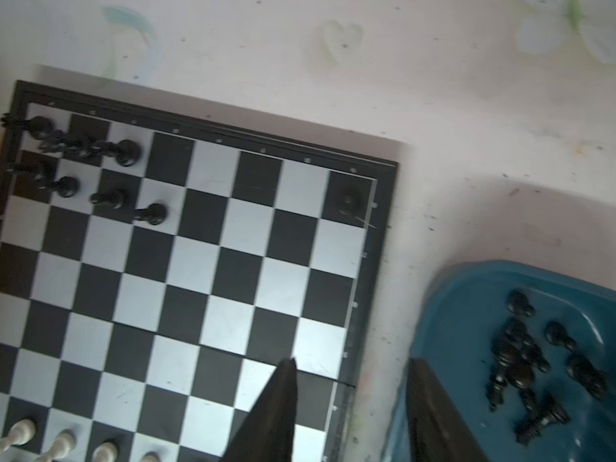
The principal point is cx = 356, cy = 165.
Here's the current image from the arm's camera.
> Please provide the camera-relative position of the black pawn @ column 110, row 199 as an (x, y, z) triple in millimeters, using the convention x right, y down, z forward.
-183, 7, 251
